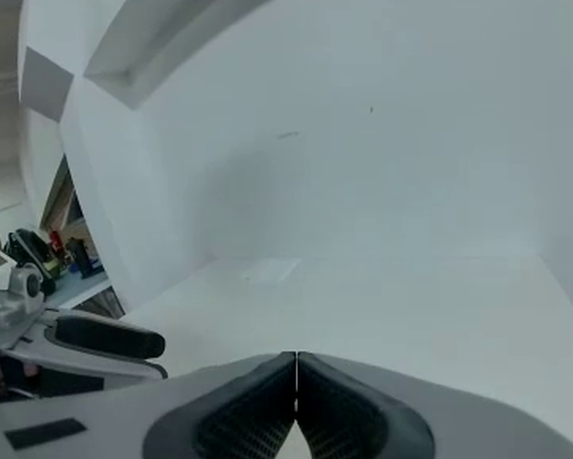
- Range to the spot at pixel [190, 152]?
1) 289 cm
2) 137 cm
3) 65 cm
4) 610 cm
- 3
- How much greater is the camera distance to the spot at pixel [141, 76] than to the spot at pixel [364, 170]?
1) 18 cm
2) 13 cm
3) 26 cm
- 3
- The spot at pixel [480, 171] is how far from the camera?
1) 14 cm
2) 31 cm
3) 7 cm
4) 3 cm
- 2
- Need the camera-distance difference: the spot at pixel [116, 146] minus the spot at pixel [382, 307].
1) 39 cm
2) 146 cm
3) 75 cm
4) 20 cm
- 1
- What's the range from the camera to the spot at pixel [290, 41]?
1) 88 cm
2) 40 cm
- 2
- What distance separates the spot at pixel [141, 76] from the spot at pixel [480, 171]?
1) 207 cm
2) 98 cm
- 2
